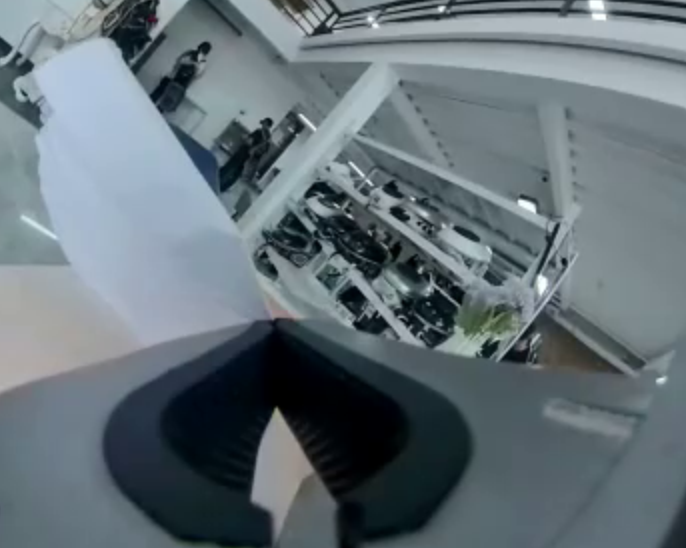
Query: the point at (x=57, y=273) further from lens than the point at (x=441, y=117)
Result: no
Query: Order the point at (x=489, y=55) and the point at (x=417, y=45) by distance to the camera: which is closest?
Result: The point at (x=489, y=55) is in front.
Query: depth of the point at (x=305, y=217)
Answer in feet. A rough figure will do.
Result: 8 feet or so.
Query: Range to the point at (x=405, y=305) in feet? A rough figure will do.
Result: Roughly 6 feet from the viewpoint.
Query: Estimate the distance that separates the point at (x=441, y=117) and the point at (x=305, y=217). Answer in feet. A rough figure will do.
Result: Estimated: 7 feet.
Query: So how far is the point at (x=57, y=273) from the point at (x=405, y=305) in feet? A rough figure will do.
Result: Around 6 feet, point to point.
Query: how far away is the point at (x=489, y=55) from the point at (x=417, y=45)
Answer in feet. A rough figure will do.
Result: Roughly 3 feet.
